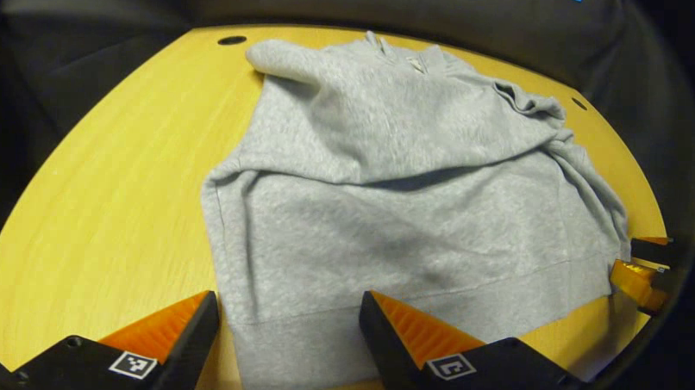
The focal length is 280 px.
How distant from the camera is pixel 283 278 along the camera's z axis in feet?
0.51

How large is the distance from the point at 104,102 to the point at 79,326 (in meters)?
0.35

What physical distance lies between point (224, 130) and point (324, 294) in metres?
0.20

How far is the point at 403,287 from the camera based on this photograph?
0.535 feet

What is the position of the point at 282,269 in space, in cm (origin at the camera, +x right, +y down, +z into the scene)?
(-3.8, 5.2, 15.9)

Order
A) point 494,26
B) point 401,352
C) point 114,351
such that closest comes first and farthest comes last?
point 114,351 → point 401,352 → point 494,26

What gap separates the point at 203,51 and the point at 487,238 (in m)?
0.52

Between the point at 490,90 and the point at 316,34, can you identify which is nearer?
the point at 490,90

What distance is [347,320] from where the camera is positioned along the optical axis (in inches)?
5.67

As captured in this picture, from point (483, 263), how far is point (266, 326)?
0.486 feet

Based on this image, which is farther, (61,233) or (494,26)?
(494,26)

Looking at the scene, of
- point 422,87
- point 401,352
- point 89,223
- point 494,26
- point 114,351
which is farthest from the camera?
point 494,26

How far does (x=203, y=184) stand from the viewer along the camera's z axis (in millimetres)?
181

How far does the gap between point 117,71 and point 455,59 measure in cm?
71.2

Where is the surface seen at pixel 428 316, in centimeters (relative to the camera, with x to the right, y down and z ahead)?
(4.2, 6.6, 11.9)

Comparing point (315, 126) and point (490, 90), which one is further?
point (490, 90)

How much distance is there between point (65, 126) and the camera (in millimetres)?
397

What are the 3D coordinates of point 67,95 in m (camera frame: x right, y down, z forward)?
(-0.648, -0.271, 0.355)

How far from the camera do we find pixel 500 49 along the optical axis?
0.51 m

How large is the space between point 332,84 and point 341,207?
11.0cm

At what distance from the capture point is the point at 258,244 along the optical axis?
0.17m

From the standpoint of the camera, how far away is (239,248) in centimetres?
15.6

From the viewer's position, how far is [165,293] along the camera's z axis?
0.14 m
